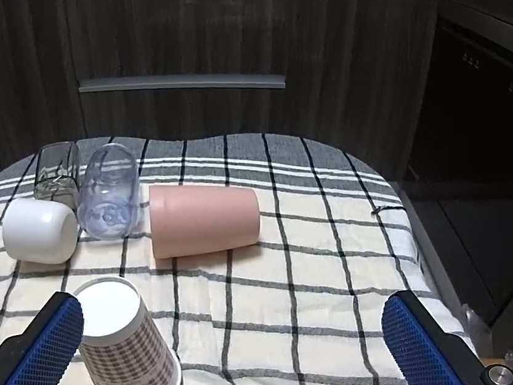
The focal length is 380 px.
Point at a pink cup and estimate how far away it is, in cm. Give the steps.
Position in the image: (194, 220)
Edges: (150, 223), (259, 214)
Span in pixels = sqrt((259 - 150)^2 + (223 - 214)^2) = 109 px
Physical span: about 10.4 cm
Distance from the camera = focal length * physical span / span in pixels = 380 * 10.4 / 109 = 36.3 cm
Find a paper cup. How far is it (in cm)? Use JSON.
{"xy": [135, 372], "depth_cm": 22.1}
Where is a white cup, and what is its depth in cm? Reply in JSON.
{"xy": [40, 231], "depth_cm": 33.5}
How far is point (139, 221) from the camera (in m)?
0.428
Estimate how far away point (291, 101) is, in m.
1.025
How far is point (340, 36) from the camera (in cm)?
91.2
